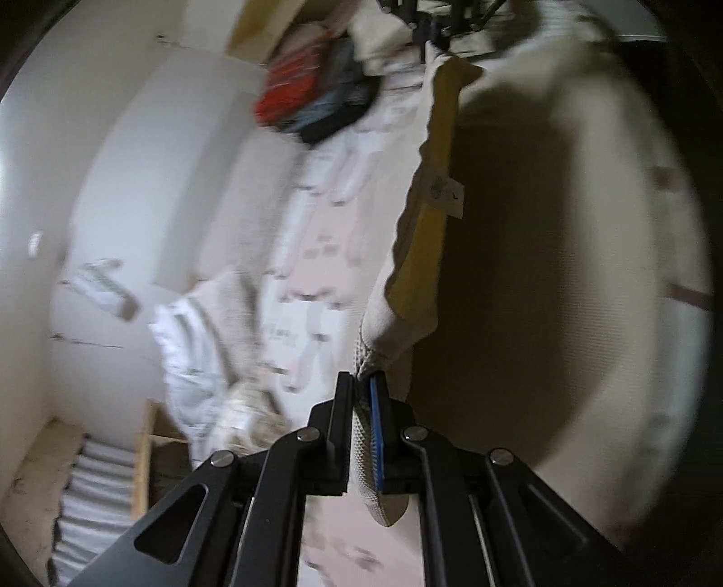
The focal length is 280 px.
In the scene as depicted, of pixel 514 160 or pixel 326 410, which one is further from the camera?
pixel 514 160

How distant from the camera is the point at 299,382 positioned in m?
0.498

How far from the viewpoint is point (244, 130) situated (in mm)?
1146

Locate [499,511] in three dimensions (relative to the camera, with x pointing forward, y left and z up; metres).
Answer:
(0.048, -0.035, -0.050)

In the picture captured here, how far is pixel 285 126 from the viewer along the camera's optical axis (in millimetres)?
648

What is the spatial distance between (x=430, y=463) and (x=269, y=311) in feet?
2.331

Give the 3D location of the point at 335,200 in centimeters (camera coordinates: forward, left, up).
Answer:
(56.1, 5.1, 23.3)

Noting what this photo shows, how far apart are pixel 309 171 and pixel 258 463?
857 millimetres

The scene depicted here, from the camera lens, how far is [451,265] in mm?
259

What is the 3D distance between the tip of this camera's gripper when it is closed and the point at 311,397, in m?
0.351

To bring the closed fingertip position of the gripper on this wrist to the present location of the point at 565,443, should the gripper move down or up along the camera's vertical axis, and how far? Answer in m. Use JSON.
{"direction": "down", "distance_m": 0.056}

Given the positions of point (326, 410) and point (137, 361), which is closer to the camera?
point (326, 410)

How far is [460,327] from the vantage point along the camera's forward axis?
23.5 cm

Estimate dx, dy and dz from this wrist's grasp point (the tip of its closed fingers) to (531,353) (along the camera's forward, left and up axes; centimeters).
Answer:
(4.5, -12.8, 0.2)

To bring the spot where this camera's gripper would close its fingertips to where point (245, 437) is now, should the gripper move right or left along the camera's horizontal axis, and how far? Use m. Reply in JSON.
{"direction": "left", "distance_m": 0.192}

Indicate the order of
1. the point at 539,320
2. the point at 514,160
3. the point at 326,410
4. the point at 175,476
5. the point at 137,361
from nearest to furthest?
1. the point at 326,410
2. the point at 539,320
3. the point at 514,160
4. the point at 175,476
5. the point at 137,361

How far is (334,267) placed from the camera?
1.591ft

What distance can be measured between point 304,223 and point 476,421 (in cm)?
61.3

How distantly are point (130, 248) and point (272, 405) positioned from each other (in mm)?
1065

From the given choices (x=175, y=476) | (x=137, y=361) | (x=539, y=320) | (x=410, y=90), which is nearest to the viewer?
(x=539, y=320)

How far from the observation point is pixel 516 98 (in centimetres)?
21.4

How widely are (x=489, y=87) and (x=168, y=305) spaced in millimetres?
939

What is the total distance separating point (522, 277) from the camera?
19.6 centimetres

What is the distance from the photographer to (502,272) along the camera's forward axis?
212mm

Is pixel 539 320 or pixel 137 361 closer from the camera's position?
pixel 539 320

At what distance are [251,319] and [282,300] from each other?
0.512 ft

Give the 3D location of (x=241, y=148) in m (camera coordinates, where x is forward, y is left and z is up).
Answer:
(1.157, 0.599, 0.823)
